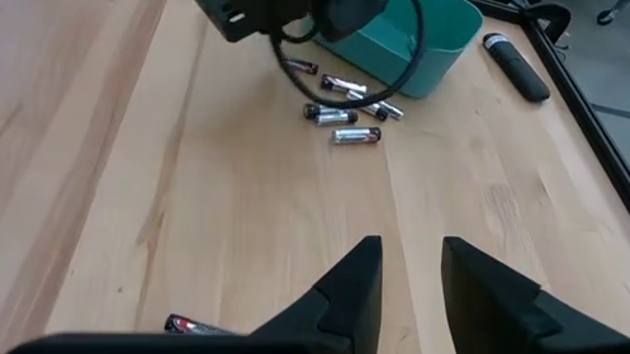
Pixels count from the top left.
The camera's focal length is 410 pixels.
Prompt: What side-to-side motion aligns the claw with the dark coppery battery at column 354, row 136?
(a) right by 3.1 cm
(b) left by 3.1 cm
Response: (b)

Prompt: If the hand keeps moving straight where it points, how far until the fingertips are level with the dark coppery battery at column 354, row 136?
(a) 29.6 cm
(b) 47.3 cm
Response: (a)

